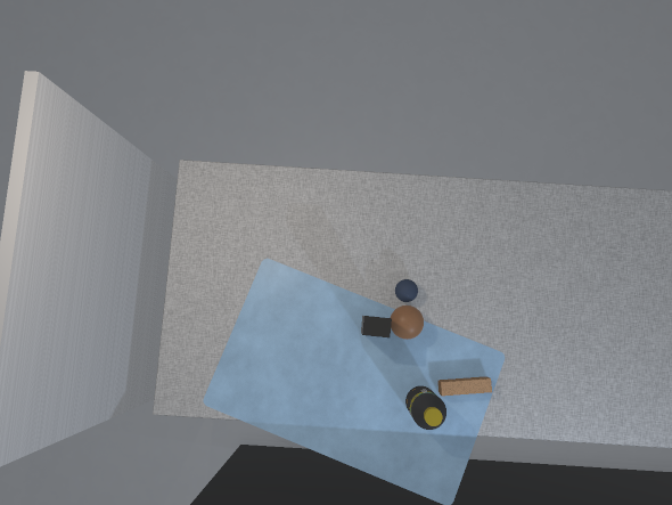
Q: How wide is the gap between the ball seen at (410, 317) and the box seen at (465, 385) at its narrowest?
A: Roughly 100 mm
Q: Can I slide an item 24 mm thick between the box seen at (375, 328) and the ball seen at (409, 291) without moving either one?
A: Yes
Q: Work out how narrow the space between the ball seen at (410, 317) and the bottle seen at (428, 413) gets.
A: Roughly 98 mm
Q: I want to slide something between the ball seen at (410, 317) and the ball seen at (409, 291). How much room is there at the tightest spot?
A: Roughly 7 mm
